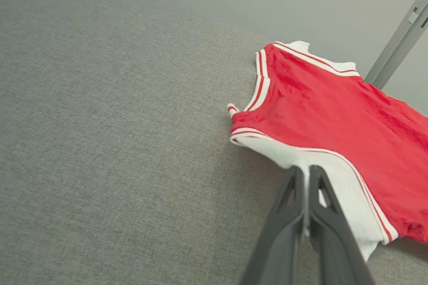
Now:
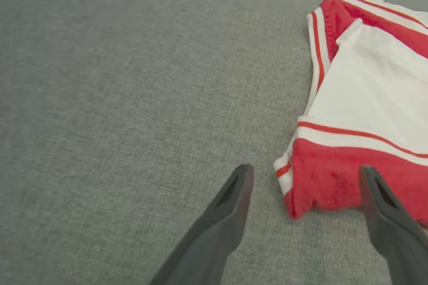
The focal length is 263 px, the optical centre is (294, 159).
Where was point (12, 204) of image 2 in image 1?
[84, 112]
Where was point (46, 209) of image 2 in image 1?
[102, 117]
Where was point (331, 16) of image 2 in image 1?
[271, 55]
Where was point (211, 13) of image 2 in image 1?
[195, 45]
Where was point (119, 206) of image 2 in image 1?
[142, 121]
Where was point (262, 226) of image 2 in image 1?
[219, 142]
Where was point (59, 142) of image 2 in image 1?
[109, 90]
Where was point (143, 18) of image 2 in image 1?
[154, 42]
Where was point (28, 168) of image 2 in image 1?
[92, 99]
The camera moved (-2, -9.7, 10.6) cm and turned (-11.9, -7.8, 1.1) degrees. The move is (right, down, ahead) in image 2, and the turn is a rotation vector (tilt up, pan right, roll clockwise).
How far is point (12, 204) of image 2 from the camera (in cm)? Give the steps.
Same point in image 1: (84, 112)
Lens distortion: too large to triangulate
Depth by eye ≈ 10.4 cm
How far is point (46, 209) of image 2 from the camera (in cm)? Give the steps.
Same point in image 1: (102, 117)
Lens distortion: too large to triangulate
Depth by eye ≈ 10.7 cm
